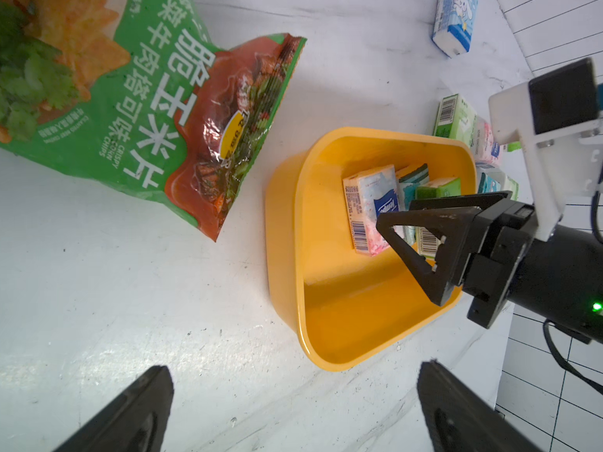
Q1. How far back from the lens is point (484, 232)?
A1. 16.2 cm

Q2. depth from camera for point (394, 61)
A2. 29.2 cm

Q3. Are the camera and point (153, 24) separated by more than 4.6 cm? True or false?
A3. true

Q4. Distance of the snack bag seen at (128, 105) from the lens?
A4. 11.6 cm

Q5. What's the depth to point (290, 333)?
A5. 24.5 cm

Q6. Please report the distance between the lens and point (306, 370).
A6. 26.3 cm

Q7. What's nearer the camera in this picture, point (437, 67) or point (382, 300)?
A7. point (382, 300)

